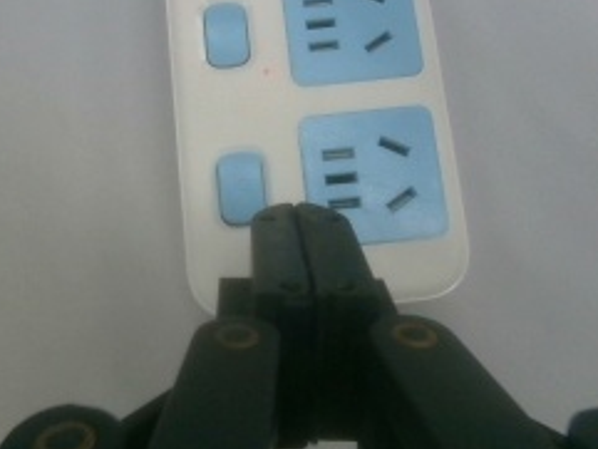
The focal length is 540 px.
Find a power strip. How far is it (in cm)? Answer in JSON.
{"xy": [311, 117], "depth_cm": 13.9}
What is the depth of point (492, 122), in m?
0.168
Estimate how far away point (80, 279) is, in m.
0.163
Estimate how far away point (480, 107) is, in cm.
16.9
